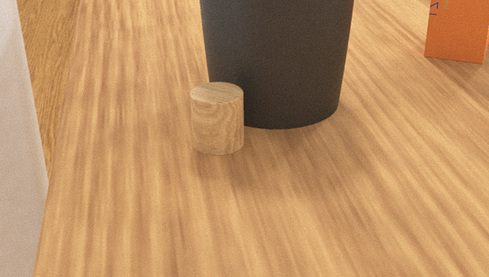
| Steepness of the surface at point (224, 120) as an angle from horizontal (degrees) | 90 |
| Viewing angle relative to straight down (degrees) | 62 |
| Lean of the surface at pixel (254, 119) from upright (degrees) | 6 |
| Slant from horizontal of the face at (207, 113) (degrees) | 90 |
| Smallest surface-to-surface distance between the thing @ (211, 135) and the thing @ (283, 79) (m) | 0.011 |
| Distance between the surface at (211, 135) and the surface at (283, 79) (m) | 0.065 |
